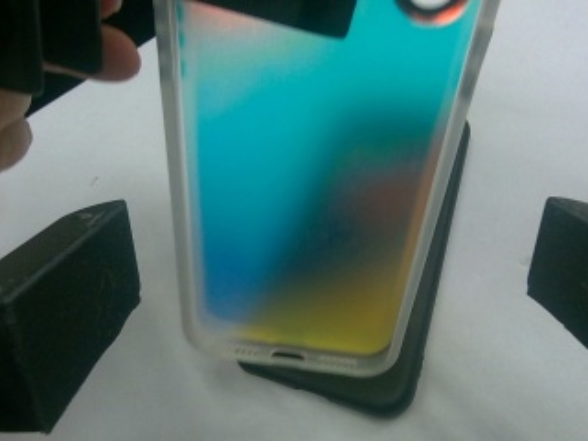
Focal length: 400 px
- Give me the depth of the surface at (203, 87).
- 3.9 inches
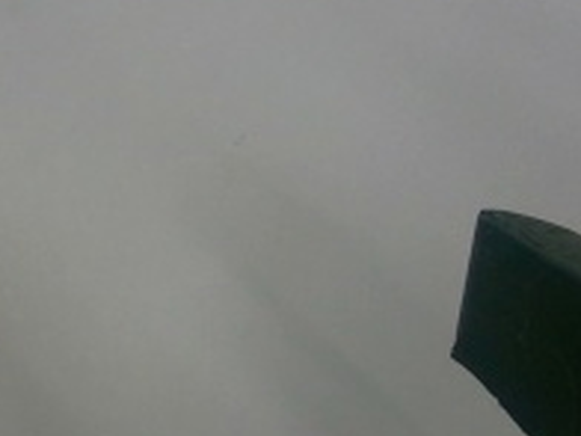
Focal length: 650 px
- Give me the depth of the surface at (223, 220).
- 7.4 inches
